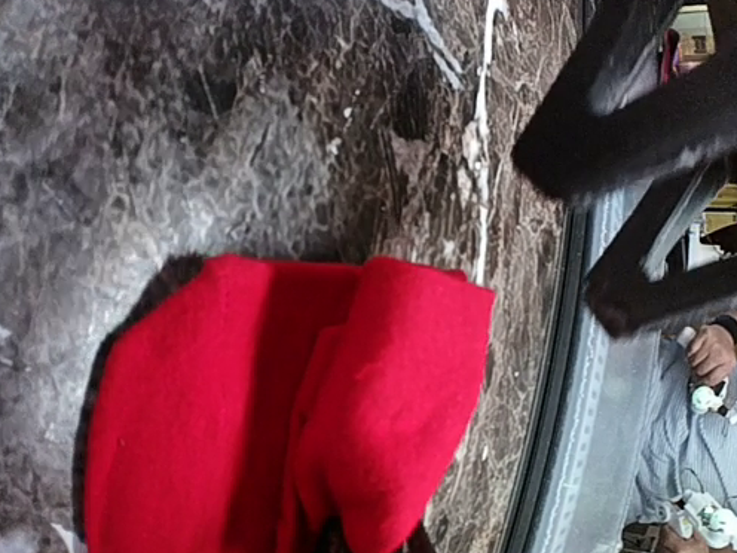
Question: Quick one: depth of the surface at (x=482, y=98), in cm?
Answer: 15.2 centimeters

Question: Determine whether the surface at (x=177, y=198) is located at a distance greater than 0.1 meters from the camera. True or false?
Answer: false

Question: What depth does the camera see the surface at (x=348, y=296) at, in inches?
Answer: 3.6 inches

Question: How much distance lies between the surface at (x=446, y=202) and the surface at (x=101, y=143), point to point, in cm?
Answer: 9.4 centimeters

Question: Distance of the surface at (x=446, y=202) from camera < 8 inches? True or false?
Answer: true

